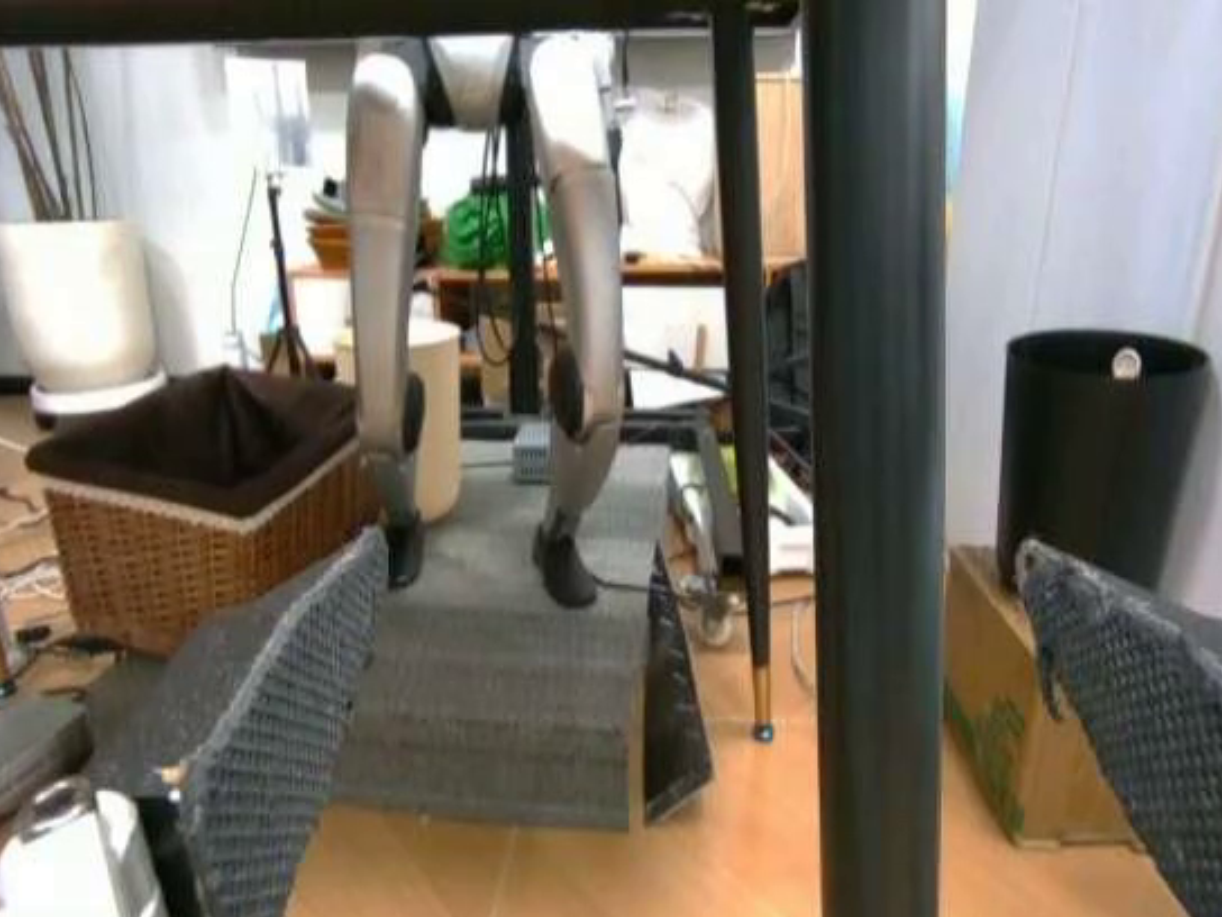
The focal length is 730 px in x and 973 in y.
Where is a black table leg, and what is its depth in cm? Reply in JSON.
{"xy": [870, 50], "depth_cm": 22.5}
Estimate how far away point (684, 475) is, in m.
1.71
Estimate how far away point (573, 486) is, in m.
1.05
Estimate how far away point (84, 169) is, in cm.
240.5
